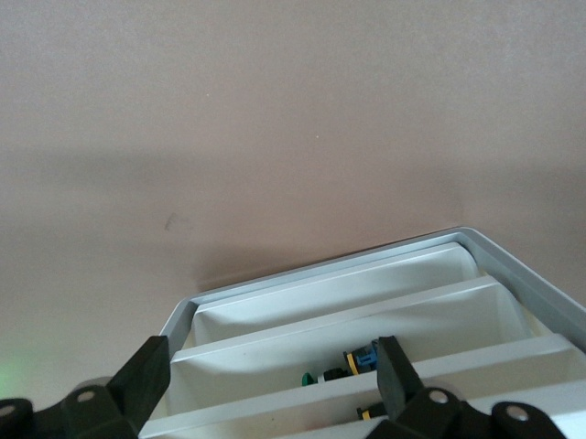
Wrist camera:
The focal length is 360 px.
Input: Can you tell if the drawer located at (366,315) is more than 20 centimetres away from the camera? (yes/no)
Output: yes
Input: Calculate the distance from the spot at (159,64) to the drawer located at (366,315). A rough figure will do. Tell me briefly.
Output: Just about 25 centimetres.
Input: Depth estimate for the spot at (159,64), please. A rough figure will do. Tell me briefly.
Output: Close to 28 centimetres.
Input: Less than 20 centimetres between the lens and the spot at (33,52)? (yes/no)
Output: no
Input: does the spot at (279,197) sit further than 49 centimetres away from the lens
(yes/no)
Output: no
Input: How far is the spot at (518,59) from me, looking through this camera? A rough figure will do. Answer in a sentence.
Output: That's 28 centimetres.
